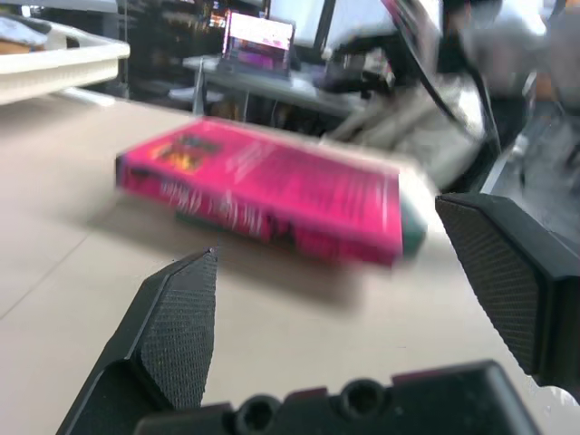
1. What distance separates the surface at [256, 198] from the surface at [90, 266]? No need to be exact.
123 mm
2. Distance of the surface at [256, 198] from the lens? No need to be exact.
277 mm
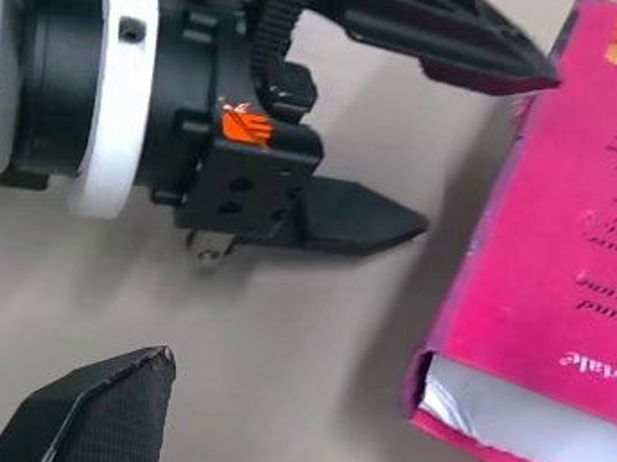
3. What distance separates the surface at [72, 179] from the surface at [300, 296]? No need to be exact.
84 mm
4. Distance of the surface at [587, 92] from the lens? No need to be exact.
258 mm
